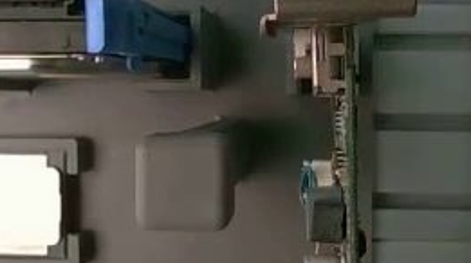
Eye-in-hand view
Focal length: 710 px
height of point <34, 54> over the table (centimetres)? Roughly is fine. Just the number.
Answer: 15
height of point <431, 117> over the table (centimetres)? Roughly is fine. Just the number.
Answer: 0
